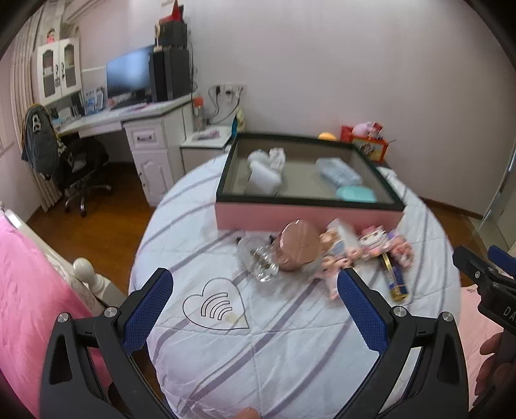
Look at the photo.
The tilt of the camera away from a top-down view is 50 deg.
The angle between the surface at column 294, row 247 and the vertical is 66 deg.
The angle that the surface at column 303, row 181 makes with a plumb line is 89 deg.
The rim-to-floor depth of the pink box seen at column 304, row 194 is 2.0 in.
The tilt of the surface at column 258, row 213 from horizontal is 89 deg.
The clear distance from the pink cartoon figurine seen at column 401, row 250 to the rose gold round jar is 4.6 in.
